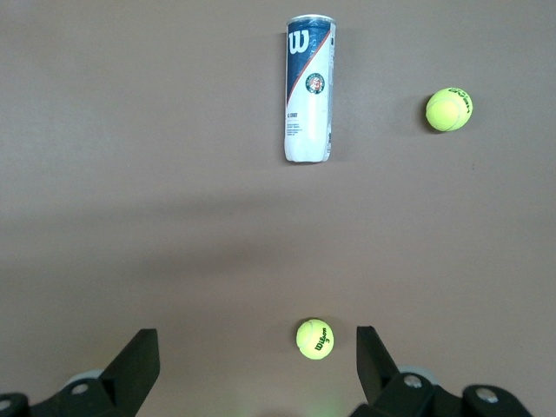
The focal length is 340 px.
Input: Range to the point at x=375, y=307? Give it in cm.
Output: In camera coordinates, the point at x=375, y=307 has a depth of 63.7 cm.
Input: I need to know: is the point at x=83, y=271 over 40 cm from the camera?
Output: Yes
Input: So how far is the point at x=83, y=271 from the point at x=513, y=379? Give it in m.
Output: The point at x=83, y=271 and the point at x=513, y=379 are 0.866 m apart.
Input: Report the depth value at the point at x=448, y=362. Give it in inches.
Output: The point at x=448, y=362 is at a depth of 25.8 in.
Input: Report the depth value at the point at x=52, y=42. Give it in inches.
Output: The depth of the point at x=52, y=42 is 22.1 in.
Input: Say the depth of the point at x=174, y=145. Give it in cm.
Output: In this image, the depth of the point at x=174, y=145 is roughly 58.9 cm.
